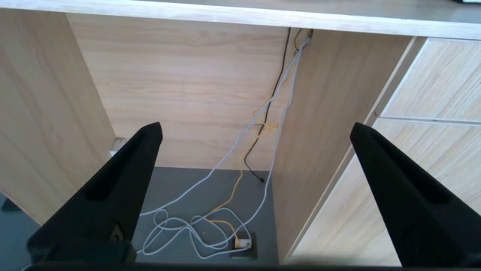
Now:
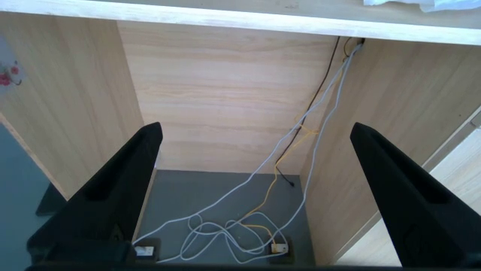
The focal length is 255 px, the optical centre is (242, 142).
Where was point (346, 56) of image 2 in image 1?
[297, 49]
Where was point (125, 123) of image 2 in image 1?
[82, 118]
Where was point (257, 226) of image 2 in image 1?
[221, 222]
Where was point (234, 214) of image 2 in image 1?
[200, 210]
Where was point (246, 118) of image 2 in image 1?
[209, 113]
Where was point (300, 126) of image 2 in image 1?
[263, 121]
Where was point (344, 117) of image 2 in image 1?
[298, 111]
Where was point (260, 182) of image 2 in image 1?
[230, 178]
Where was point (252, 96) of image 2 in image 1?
[212, 91]
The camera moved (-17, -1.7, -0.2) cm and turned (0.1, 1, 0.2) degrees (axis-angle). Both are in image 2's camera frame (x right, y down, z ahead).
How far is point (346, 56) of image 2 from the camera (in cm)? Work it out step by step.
Match in image 1: (297, 49)
Lens distortion: small
Corrected for the turn = (297, 49) rotated by (-0.1, -1, -0.2) degrees = (292, 50)
Parallax in x = 292 - 346 = -54 px
Pixels from centre = 292 - 242 = 50 px
Depth = (focal length × move right - pixels from centre × move ahead) / parallax = (255 × (-17) - 50 × (-0.2)) / (-54) = (-4335 - (-10)) / (-54) = -4325 / (-54) = 80.1 cm
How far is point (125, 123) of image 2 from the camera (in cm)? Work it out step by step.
Match in image 1: (82, 118)
Lens distortion: small
Corrected for the turn = (82, 118) rotated by (-0.1, -1, -0.2) degrees = (76, 119)
Parallax in x = 76 - 125 = -49 px
Pixels from centre = 76 - 242 = -166 px
Depth = (focal length × move right - pixels from centre × move ahead) / parallax = (255 × (-17) - (-166) × (-0.2)) / (-49) = (-4335 - 33.2) / (-49) = -4368.2 / (-49) = 89.1 cm
